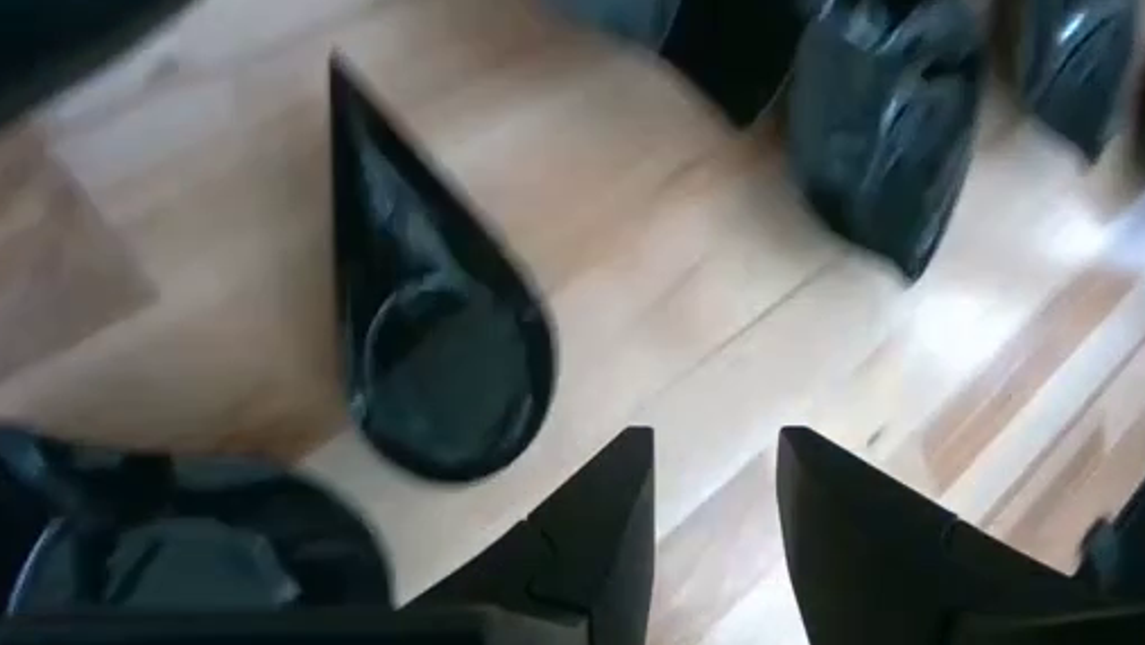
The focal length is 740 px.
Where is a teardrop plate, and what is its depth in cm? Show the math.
Pixel: (435, 284)
Edge pixels: (335, 277), (508, 260)
Apparent size = sqrt((508 - 335)**2 + (277 - 260)**2) = 174 px
True size ~ 3.6 cm
Distance from the camera = focal length * true size / apparent size = 740 * 3.6 / 174 = 15.3 cm
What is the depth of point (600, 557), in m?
0.07
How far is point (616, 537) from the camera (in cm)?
7.0
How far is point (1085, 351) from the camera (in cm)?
37.2
